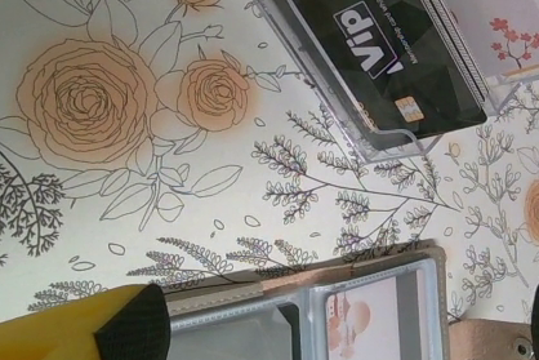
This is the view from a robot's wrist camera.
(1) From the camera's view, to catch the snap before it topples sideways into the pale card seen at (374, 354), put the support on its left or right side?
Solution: left
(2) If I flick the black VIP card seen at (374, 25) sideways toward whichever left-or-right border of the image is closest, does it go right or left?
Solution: right
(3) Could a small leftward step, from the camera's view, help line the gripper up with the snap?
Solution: no
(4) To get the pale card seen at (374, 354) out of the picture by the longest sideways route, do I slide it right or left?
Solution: left
